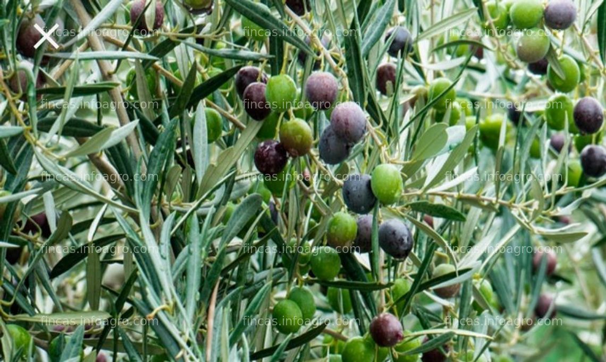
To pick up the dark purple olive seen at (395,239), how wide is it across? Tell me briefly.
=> Something like 17 millimeters.
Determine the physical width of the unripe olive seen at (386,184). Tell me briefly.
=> I'd put it at 16 millimeters.
